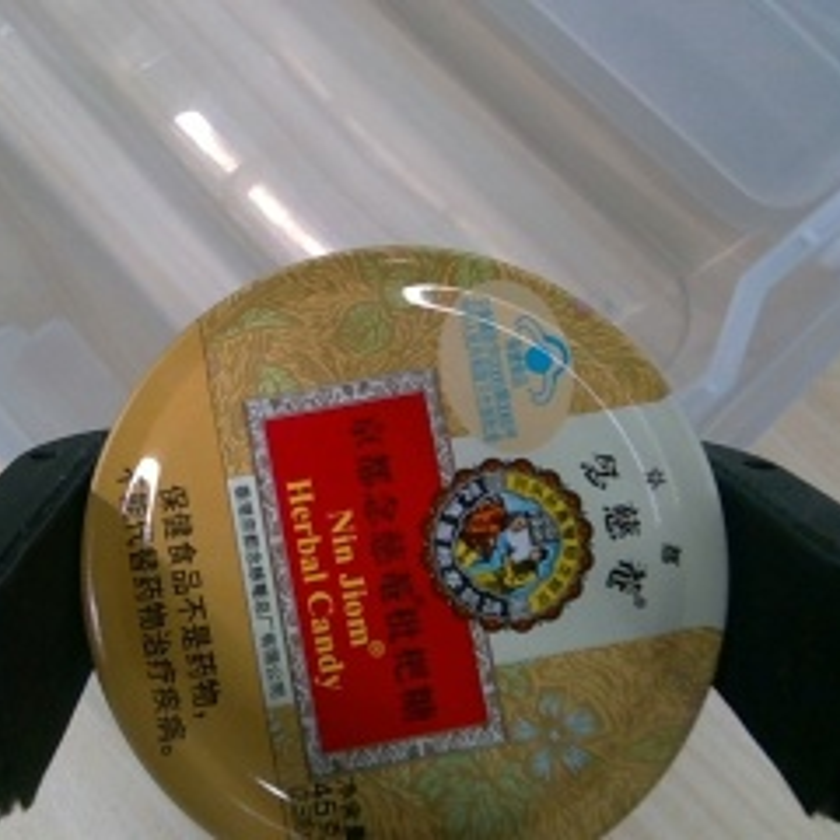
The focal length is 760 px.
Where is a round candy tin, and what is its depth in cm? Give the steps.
Position in the image: (407, 575)
Edges: (89, 542), (722, 542)
Size in pixels = 722 − 89 = 633 px
True size ≈ 5.9 cm
Depth = focal length × true size ÷ size in pixels = 760 × 5.9 ÷ 633 = 7.1 cm
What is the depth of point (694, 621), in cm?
6.9
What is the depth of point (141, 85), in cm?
25.6
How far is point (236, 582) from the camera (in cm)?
6.9
